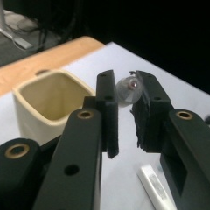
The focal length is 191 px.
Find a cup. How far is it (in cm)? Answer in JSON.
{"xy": [50, 102], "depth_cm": 28.0}
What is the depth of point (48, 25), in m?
1.82
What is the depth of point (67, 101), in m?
0.29
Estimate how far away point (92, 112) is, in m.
0.08
